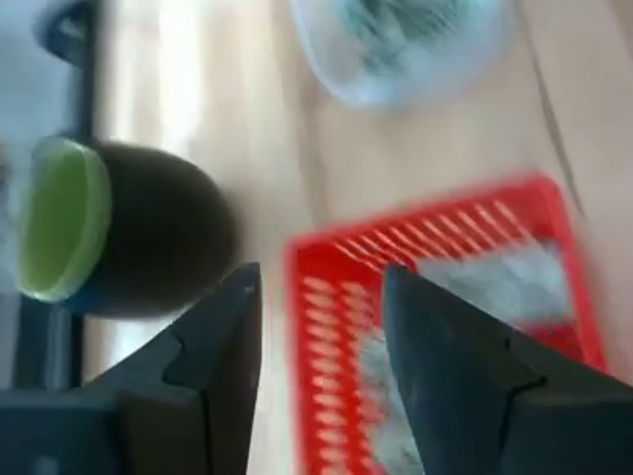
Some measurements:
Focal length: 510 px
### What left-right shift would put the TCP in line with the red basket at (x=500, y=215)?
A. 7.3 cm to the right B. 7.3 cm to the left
A. 7.3 cm to the right

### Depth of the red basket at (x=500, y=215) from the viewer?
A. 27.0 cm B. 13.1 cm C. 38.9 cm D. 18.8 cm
D. 18.8 cm

